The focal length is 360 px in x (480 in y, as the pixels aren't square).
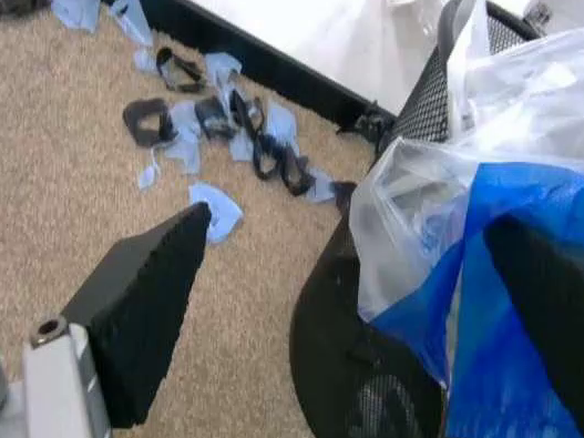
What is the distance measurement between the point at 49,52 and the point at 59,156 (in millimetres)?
113

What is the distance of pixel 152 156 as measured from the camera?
0.418 meters

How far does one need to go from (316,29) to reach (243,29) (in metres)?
0.102

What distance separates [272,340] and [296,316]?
3.2 cm

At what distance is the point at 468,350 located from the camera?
123 millimetres

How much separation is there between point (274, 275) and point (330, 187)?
145mm

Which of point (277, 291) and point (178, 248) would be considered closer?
point (178, 248)

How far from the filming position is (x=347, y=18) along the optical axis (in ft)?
1.595

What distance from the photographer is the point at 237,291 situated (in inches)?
15.37

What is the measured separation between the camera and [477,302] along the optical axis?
11.8cm

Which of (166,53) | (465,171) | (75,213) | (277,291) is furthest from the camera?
(166,53)

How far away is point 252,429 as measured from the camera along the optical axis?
1.106 feet

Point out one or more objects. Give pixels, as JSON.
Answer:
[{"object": "blue handle", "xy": [516, 315]}]

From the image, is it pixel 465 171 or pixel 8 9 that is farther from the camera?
pixel 8 9

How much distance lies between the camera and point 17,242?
0.327 m

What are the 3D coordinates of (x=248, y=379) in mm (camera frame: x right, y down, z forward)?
(-41, 117, 355)

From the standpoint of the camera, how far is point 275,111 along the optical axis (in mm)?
519

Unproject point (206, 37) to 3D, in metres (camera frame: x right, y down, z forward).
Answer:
(-0.116, -0.188, 0.504)
